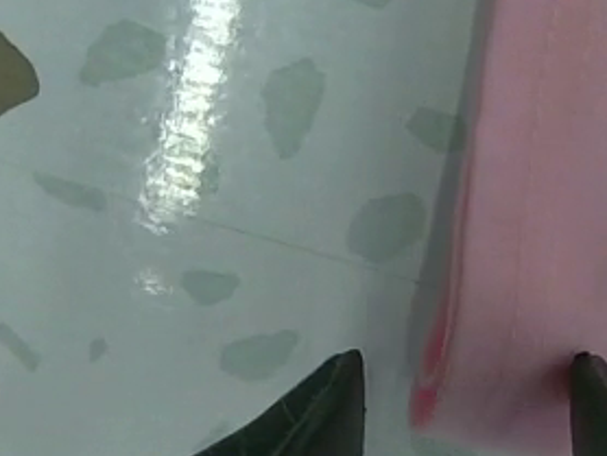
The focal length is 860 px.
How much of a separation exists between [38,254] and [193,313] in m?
0.029

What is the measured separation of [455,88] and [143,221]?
0.061 meters

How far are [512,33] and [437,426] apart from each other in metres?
0.076

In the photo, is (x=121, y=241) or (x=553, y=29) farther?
(x=121, y=241)

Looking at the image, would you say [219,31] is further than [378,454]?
No

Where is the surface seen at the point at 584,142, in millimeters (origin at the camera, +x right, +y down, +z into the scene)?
(47, -15, 142)

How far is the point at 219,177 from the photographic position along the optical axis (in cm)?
15.8

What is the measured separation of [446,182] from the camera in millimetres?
152

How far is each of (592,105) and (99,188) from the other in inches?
3.45

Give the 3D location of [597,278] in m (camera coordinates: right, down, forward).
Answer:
(0.052, 0.009, 0.147)

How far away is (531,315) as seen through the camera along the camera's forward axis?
151 millimetres

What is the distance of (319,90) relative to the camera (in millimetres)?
150

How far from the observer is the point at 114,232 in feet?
0.538

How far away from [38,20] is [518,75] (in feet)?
0.263

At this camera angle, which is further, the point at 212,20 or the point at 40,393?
the point at 40,393

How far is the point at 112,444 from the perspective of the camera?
7.00 inches

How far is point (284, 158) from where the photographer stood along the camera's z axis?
0.155m

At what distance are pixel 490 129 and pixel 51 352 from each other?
0.305 feet

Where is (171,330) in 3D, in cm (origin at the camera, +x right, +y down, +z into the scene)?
(-2.4, 1.9, 16.8)

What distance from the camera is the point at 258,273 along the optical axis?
162 mm

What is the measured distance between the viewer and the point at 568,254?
5.79 inches
